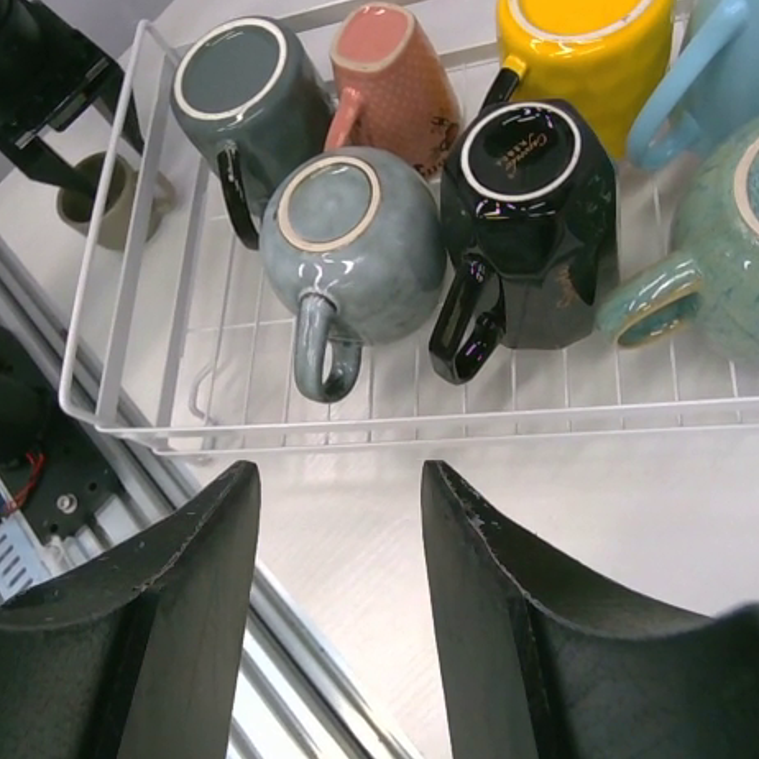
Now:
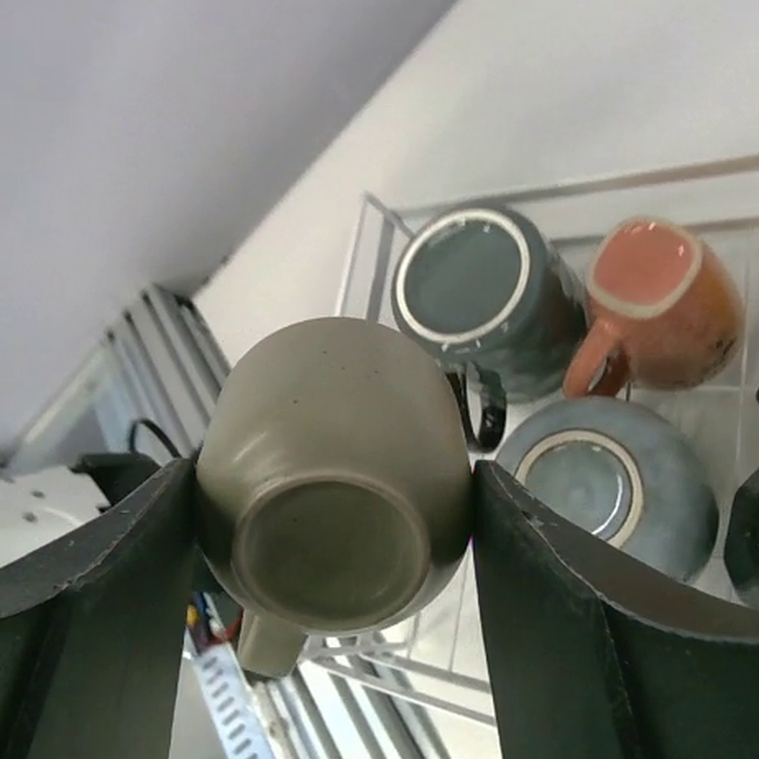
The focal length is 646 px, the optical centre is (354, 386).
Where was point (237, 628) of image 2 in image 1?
[28, 491]
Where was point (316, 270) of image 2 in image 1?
hidden
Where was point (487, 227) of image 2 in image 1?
[252, 30]
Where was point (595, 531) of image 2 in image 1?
[345, 226]
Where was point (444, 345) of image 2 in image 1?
[216, 121]
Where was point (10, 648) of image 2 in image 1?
on the gripper
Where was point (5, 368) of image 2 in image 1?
out of view
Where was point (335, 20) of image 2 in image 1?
out of view
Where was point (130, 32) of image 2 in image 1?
out of view
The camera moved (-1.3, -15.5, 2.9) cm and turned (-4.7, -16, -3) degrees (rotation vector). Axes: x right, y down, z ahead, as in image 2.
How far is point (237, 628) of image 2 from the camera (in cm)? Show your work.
Match in image 1: (28, 491)
Lens distortion: small
Without the rotation = (28, 491) rotated by (4.7, 16, 3) degrees = (230, 419)
Shift in y = 419 - 628 = -209 px
Pixels from centre = 419 - 386 = 33 px
Depth = (focal length * move down - pixels from centre * move ahead) / shift = (646 * (-15.5) - 33 * 2.9) / (-209) = (-10013 - 95.7) / (-209) = -10108.7 / (-209) = 48.4 cm
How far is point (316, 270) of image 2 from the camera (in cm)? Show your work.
Match in image 1: hidden, so can't triangulate
Depth ~ 55.2 cm
